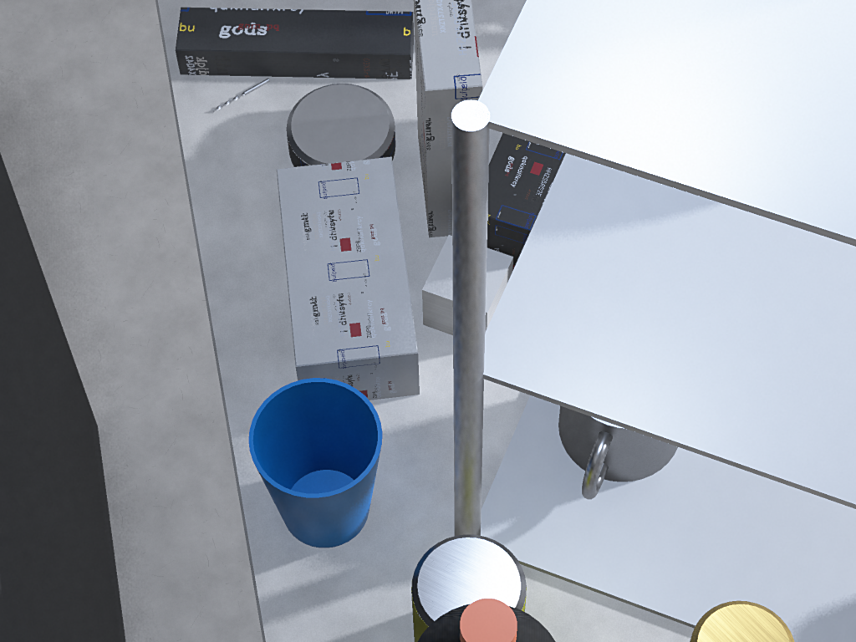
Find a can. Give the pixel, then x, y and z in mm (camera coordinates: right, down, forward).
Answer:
[464, 578], at (23, 165, 1250)

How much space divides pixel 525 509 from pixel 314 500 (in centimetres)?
18.0

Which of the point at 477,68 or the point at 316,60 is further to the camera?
the point at 316,60

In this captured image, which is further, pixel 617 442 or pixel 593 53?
pixel 617 442

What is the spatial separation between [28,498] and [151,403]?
804 millimetres

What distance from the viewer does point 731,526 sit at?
1.38 m

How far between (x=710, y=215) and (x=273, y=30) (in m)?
0.50

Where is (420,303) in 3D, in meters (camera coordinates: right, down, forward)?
(-0.006, -0.013, 1.481)

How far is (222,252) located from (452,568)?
37.3 cm

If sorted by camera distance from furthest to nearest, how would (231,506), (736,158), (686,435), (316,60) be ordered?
1. (231,506)
2. (316,60)
3. (686,435)
4. (736,158)

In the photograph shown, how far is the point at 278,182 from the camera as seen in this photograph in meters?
1.46

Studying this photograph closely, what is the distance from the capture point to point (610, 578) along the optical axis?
1.36m

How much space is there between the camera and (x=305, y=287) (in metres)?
1.41

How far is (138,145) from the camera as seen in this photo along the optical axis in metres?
2.71

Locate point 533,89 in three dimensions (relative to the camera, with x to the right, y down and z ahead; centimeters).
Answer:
(5.1, -11.2, 94.2)

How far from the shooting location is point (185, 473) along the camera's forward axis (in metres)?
2.45

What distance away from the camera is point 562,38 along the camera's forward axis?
957 mm

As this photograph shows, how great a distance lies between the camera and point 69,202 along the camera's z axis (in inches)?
104.71
